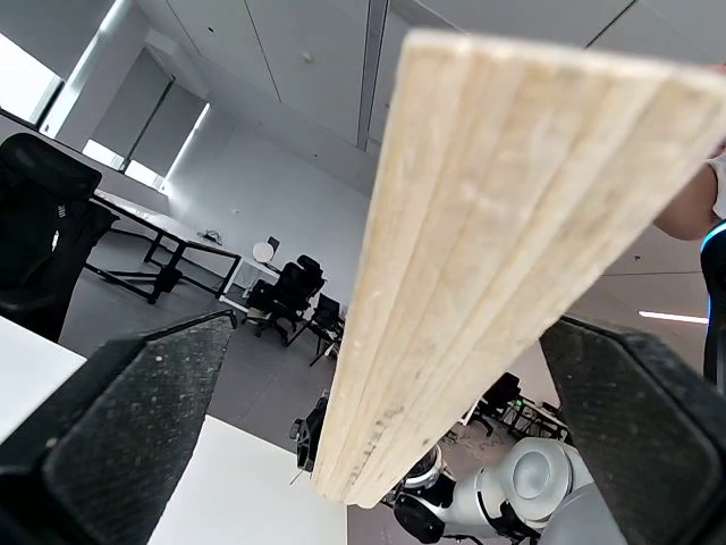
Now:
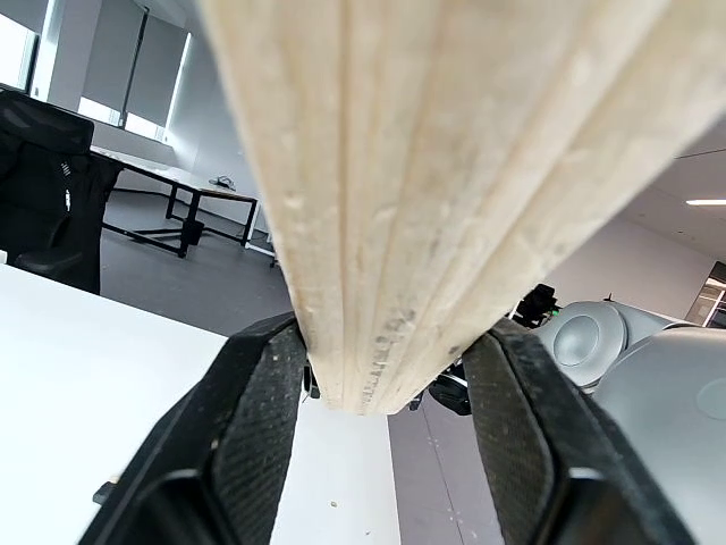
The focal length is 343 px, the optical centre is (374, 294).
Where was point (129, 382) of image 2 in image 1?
hidden
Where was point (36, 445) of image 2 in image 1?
out of view
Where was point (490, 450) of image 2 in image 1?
on the gripper
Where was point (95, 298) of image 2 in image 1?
[67, 351]
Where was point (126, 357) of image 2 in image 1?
hidden
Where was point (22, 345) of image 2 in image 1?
out of view
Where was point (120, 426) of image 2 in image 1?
hidden
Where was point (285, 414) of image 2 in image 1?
on the gripper
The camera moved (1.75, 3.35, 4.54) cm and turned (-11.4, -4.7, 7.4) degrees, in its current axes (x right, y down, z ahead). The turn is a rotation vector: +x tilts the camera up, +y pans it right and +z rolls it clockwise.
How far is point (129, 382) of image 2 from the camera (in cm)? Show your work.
Same point in image 1: hidden, so can't triangulate
Estimated depth ≈ 45.0 cm
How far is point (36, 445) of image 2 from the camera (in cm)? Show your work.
Same point in image 1: out of view, so can't triangulate
Estimated depth ≈ 32.2 cm
